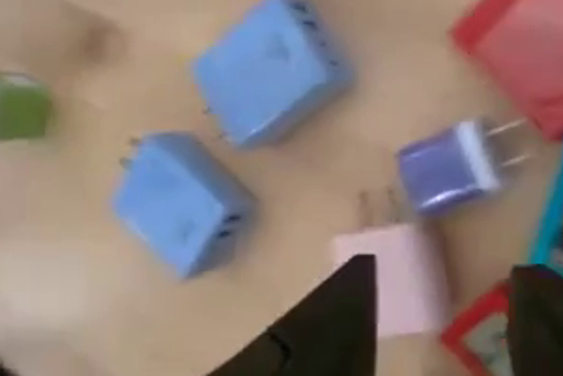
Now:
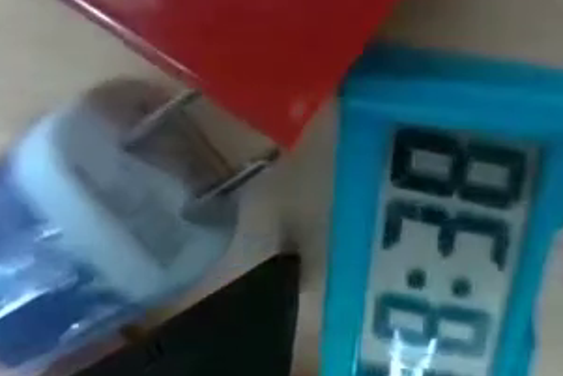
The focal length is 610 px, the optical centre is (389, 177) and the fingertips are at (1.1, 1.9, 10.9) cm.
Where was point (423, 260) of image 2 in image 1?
out of view
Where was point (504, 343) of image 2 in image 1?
out of view
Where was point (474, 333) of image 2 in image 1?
out of view
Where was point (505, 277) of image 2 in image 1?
out of view
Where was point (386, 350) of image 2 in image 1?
[561, 251]
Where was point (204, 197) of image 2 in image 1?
[505, 167]
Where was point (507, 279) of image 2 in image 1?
out of view
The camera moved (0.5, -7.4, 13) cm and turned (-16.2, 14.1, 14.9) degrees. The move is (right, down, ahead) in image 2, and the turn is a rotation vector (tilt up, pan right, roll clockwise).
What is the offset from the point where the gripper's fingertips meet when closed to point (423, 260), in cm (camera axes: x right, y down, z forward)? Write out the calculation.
Match in image 1: out of view, so can't triangulate
Estimated depth ≈ 9.1 cm
Right of the camera = (x - centre x) × depth / focal length = (423 - 389) × 9.1 / 610 = 0.5 cm
Down from the camera = (y - centre y) × depth / focal length = (260 - 177) × 9.1 / 610 = 1.2 cm
Offset = (right, down, depth) - fingertips = (0.5, 1.2, 9.1) - (1.1, 1.9, 10.9) = (-0.6, -0.7, -1.8) cm
Is that point where the fingertips would close? maybe
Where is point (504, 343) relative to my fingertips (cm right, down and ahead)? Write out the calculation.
Match in image 1: out of view, so can't triangulate
Estimated depth ≈ 9.6 cm
Right of the camera = (x - centre x) × depth / focal length = (504 - 389) × 9.6 / 610 = 1.8 cm
Down from the camera = (y - centre y) × depth / focal length = (343 - 177) × 9.6 / 610 = 2.6 cm
Offset = (right, down, depth) - fingertips = (1.8, 2.6, 9.6) - (1.1, 1.9, 10.9) = (0.7, 0.7, -1.3) cm
Is that point where the fingertips would close? yes
